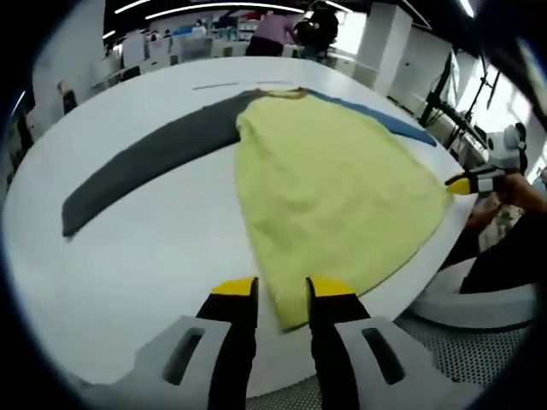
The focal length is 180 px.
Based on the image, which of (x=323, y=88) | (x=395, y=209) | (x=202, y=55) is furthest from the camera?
(x=202, y=55)

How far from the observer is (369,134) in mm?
309

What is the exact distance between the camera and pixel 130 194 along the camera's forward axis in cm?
16.2

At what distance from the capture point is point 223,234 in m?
0.156

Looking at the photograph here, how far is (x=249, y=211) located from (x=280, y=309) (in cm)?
9.5

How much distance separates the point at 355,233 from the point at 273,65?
2.574 feet

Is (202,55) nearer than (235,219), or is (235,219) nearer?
(235,219)

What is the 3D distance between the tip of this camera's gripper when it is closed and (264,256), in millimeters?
27

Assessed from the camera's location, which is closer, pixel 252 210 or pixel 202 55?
pixel 252 210

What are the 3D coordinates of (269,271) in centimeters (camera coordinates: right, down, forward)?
(-1.0, 5.7, 14.0)

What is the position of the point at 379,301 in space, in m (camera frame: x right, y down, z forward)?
(0.093, 0.094, 0.133)

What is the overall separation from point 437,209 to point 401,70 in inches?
203.77

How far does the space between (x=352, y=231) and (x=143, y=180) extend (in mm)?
249

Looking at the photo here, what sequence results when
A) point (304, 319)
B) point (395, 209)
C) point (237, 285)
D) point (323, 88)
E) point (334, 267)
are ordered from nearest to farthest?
point (237, 285), point (304, 319), point (334, 267), point (395, 209), point (323, 88)

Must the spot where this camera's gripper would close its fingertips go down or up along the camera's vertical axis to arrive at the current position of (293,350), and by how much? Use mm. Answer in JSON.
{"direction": "down", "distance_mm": 65}

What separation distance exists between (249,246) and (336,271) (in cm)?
7.8

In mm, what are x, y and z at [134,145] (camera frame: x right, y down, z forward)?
(-239, -90, 213)

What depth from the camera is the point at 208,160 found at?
0.689ft

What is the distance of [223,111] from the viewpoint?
291 mm

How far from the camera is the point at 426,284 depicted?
142mm

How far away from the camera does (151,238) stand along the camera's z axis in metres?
0.138

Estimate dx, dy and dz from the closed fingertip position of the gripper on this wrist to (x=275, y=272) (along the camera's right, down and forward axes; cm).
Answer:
(-0.2, 0.8, 1.5)

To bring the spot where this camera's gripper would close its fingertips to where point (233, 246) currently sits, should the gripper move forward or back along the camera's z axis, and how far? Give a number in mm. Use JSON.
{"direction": "forward", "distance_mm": 27}

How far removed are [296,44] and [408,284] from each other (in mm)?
2628

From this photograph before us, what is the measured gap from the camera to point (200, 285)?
125 millimetres

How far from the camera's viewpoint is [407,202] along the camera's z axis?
0.211 meters

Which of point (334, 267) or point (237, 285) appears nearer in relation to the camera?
point (237, 285)
